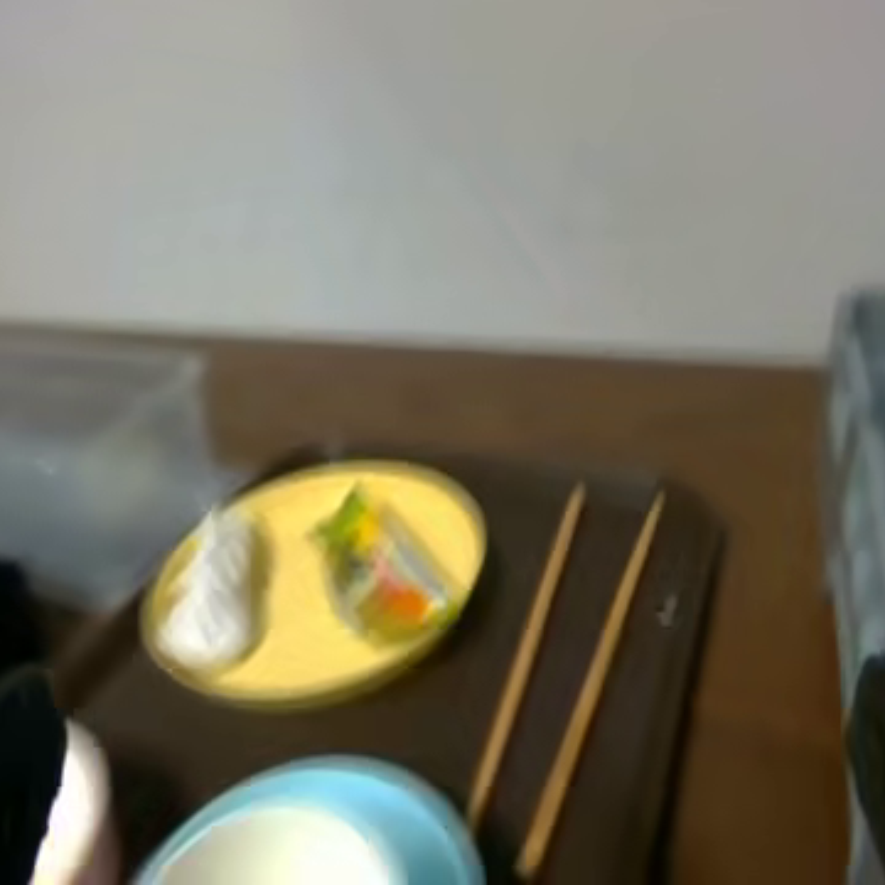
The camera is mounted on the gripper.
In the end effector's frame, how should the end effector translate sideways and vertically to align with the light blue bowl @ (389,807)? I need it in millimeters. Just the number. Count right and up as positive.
-17, -141
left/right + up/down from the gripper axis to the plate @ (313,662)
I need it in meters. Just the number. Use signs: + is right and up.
-0.065, -0.195
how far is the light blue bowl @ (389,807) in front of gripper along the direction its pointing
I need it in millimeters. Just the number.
110
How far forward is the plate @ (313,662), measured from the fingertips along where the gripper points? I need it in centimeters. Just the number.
24.2
